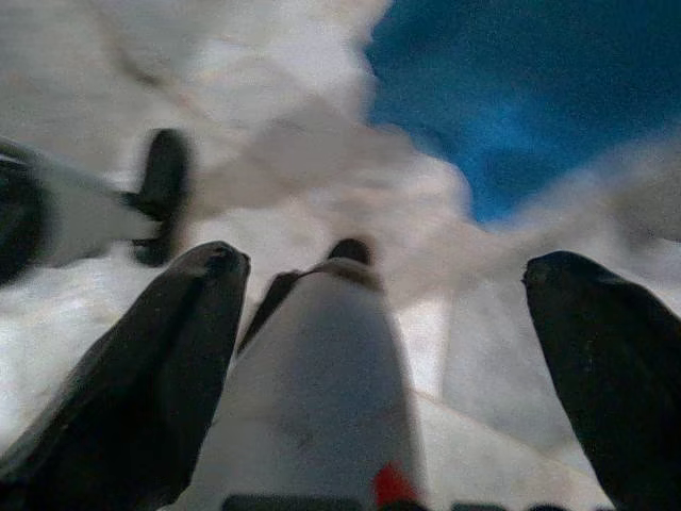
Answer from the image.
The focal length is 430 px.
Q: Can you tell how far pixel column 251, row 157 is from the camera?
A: 60 centimetres.
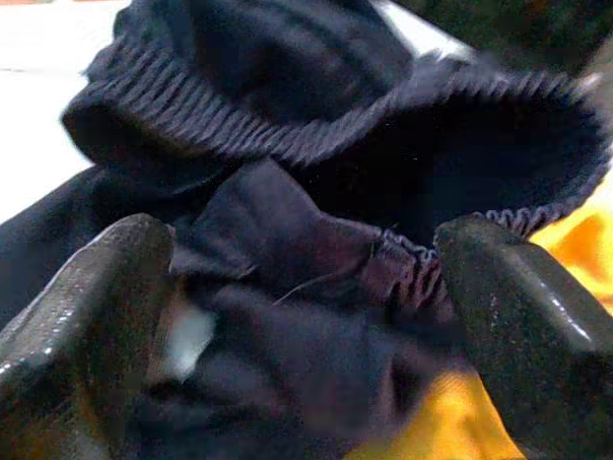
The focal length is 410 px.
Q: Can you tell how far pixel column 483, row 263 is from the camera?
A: 8 centimetres.
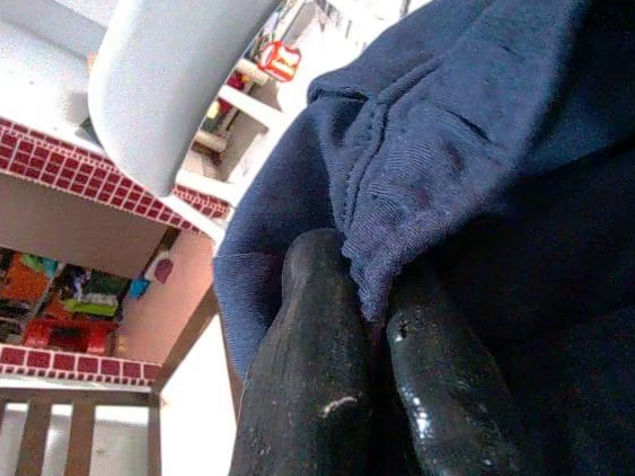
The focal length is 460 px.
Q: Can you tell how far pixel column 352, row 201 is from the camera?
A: 8 centimetres.
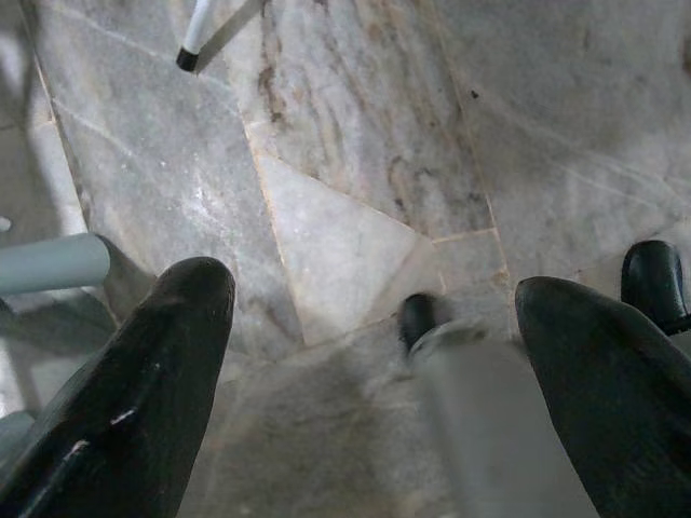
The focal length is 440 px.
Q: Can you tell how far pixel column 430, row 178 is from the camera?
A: 62 centimetres.
